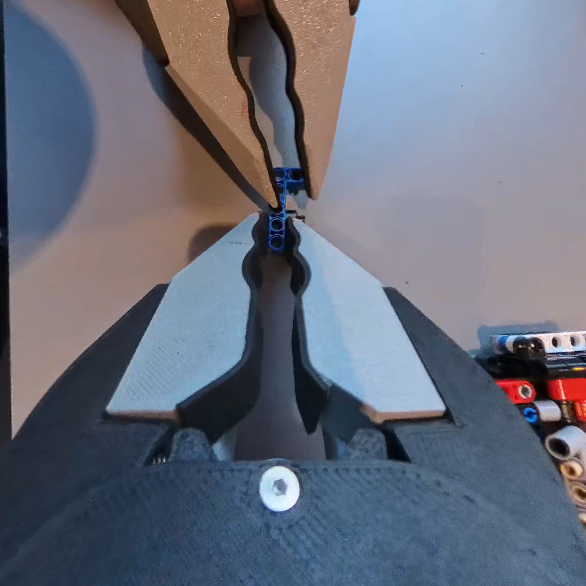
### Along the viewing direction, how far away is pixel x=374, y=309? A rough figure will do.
In camera coordinates, pixel x=374, y=309 has a depth of 9 centimeters.

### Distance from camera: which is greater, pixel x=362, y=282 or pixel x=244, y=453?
As for pixel x=362, y=282 and pixel x=244, y=453, the farther away is pixel x=244, y=453.

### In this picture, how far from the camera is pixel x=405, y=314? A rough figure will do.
Seen from the camera, pixel x=405, y=314 lies at a depth of 9 centimeters.

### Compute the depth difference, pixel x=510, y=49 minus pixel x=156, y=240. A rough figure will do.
Pixel x=510, y=49 is more remote from the camera than pixel x=156, y=240 by 3 centimeters.

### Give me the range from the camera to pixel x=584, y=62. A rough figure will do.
The camera sees pixel x=584, y=62 at a depth of 19 centimeters.

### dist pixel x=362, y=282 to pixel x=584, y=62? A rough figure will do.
Between pixel x=362, y=282 and pixel x=584, y=62, the distance is 22 centimeters.

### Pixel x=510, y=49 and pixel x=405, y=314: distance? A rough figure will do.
From pixel x=510, y=49 to pixel x=405, y=314 it is 20 centimeters.

